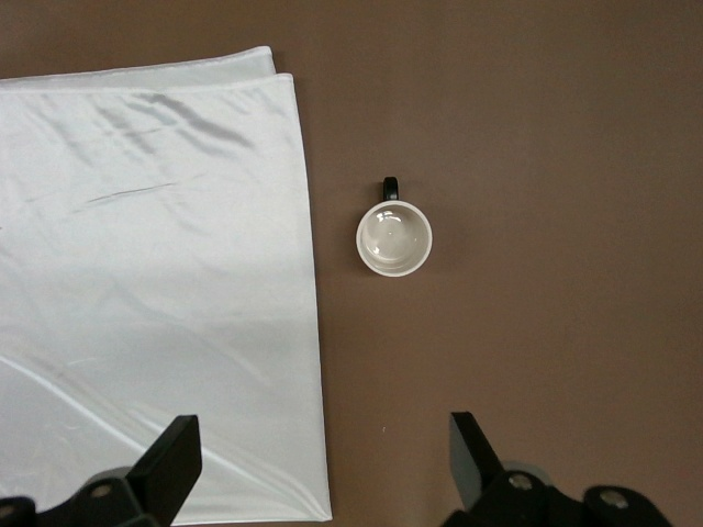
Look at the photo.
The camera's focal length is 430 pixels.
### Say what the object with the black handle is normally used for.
Holding drinks

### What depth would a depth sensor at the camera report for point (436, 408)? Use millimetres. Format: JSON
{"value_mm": 647}

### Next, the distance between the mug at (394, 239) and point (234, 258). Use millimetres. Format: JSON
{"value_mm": 235}

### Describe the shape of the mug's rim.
The rim is round.

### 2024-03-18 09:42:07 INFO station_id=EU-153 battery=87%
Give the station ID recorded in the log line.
EU-153

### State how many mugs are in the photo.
There is one mug.

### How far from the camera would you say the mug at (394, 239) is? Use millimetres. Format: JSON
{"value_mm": 611}

